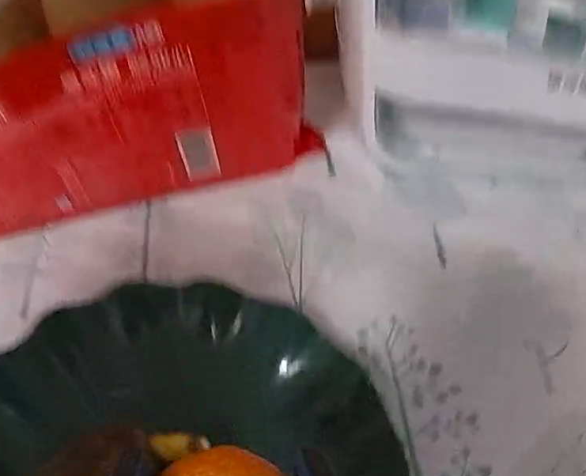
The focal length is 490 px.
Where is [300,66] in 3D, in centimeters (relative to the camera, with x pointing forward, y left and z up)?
(29.7, -0.7, 11.1)

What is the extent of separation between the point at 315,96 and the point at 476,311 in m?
0.235

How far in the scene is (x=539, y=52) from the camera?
24.3cm

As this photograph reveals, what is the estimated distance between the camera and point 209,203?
33.2 centimetres

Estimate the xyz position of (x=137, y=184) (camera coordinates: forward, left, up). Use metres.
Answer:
(0.319, 0.104, 0.039)

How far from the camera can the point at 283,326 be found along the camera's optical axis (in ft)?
0.777

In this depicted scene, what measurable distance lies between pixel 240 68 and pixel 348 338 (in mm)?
162

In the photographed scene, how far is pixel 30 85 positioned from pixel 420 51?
0.212m

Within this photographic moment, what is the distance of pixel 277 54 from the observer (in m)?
0.271

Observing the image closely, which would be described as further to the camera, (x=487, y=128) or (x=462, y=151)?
(x=462, y=151)

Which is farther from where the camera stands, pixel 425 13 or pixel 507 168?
pixel 507 168

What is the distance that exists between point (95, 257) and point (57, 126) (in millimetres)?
95

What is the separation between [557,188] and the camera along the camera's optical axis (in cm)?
33.3

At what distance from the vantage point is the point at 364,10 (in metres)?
0.248

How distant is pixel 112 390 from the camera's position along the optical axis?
0.233 m

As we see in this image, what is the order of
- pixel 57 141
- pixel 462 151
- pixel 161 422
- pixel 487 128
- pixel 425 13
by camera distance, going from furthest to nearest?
1. pixel 462 151
2. pixel 487 128
3. pixel 57 141
4. pixel 425 13
5. pixel 161 422

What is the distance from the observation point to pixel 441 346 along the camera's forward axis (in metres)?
0.253

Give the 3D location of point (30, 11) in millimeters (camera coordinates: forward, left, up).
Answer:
(215, 133, 131)

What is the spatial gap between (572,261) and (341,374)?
0.190 metres

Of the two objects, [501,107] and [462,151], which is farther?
[462,151]

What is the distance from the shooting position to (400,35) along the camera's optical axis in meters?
0.247

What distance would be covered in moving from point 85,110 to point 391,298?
207 mm

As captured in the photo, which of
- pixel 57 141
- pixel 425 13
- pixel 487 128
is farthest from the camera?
pixel 487 128
